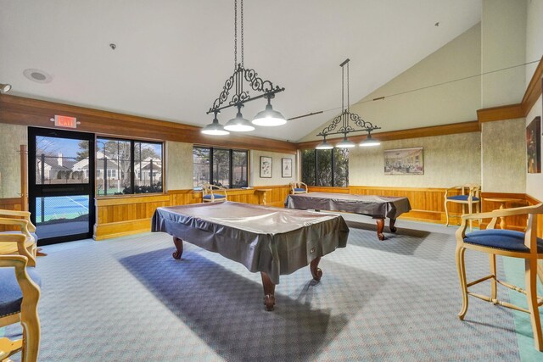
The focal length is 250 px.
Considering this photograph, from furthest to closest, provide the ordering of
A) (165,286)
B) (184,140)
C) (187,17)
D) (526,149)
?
(184,140), (526,149), (187,17), (165,286)

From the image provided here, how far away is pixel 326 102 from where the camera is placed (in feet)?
23.5

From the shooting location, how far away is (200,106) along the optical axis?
562 cm

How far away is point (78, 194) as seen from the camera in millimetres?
4680

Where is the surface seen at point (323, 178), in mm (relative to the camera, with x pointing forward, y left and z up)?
(8969, -1904, 93)

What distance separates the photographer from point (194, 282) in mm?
2869

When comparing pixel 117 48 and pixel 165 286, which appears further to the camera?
pixel 117 48

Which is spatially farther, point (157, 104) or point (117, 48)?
point (157, 104)

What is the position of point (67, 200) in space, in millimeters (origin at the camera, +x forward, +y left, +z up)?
(4660, 3869, -370)

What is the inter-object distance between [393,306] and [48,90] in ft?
19.0

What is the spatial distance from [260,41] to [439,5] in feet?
11.9

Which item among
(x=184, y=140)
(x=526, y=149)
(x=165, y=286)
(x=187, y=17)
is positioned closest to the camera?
(x=165, y=286)

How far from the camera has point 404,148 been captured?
6.90m

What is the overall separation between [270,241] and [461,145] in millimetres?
6378

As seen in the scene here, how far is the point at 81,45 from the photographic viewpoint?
11.3ft

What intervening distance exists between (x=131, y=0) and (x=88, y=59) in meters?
1.28

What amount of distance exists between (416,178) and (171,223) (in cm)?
635

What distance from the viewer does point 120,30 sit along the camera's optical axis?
11.1 feet

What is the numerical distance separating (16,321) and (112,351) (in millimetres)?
654

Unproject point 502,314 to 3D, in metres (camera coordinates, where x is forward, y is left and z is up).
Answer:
(2.16, -2.03, -1.17)

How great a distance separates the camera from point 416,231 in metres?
5.24

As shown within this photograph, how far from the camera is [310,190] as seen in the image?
9.07 meters
